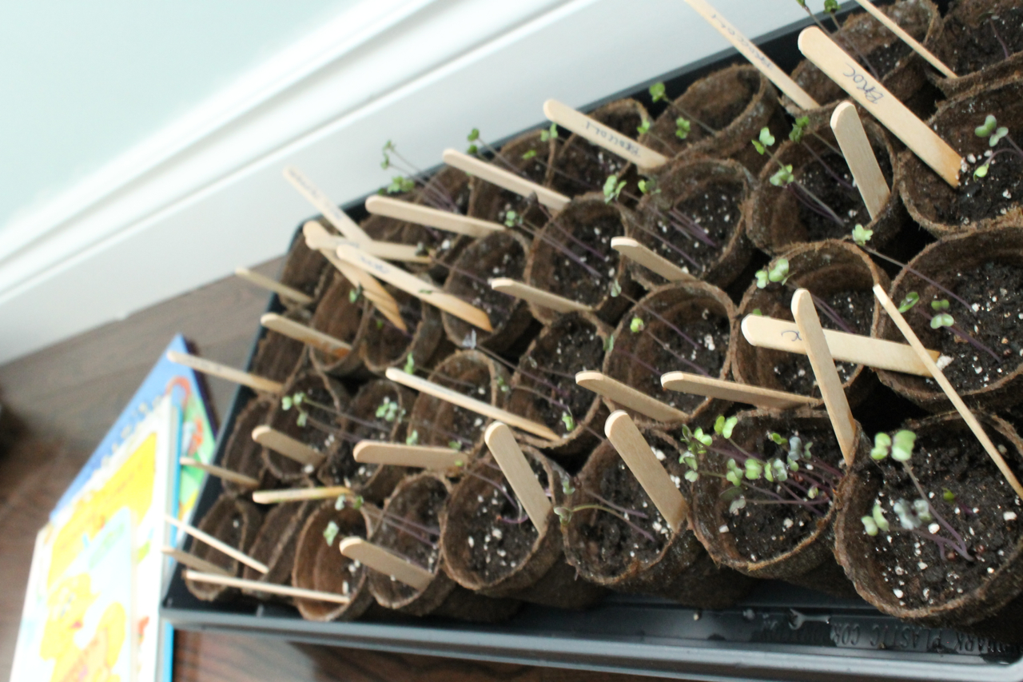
**Question:** Ranking the wooden popsicle stick seen at (835,344) and the round fiber pot seen at (634,548) by distance from the camera, which comes out farther?
**Answer:** The round fiber pot

**Question:** What's the range from the camera to the spot at pixel (652,191)? A rough figure will do.
**Answer:** 57 cm

**Question:** From the camera, how far is the spot at pixel (587,319)? A rough figure will do.
**Answer:** 59 cm

**Question:** How far away does the spot at pixel (989,240) sit from the point where this was shot? A rough figure will do.
**Answer:** 44 cm

**Question:** From this vantage point, how far off is the spot at pixel (1013,164)? A rough figure will do.
**Answer:** 46 cm

